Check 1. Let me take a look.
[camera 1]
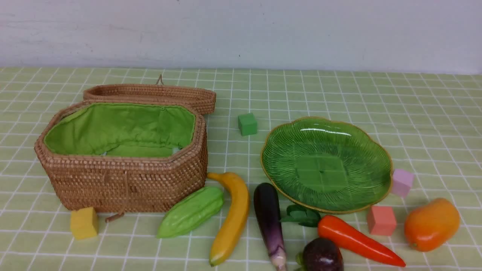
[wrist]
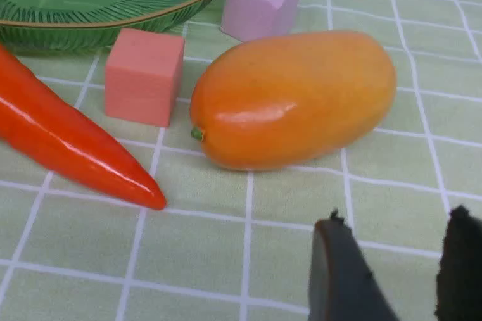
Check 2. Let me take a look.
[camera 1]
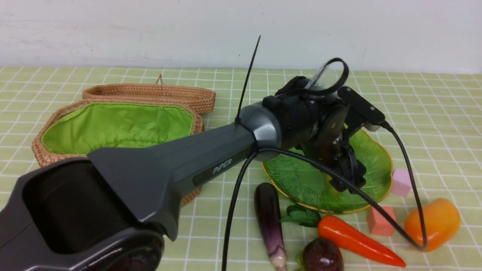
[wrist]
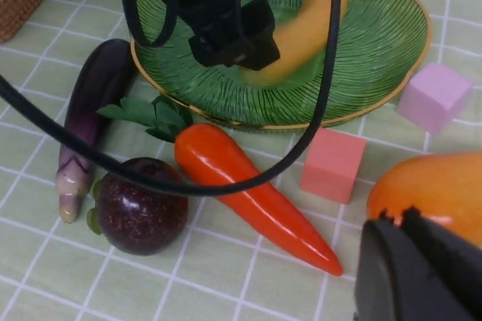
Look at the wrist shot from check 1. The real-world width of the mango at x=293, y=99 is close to 6.1 cm.
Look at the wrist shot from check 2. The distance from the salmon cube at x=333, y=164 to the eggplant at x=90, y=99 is 18.5 cm.
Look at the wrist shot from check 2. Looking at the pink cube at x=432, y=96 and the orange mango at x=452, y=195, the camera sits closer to the orange mango.
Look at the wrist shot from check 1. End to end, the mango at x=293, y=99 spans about 10.3 cm.
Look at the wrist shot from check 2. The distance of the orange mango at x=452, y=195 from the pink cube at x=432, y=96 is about 9.9 cm.
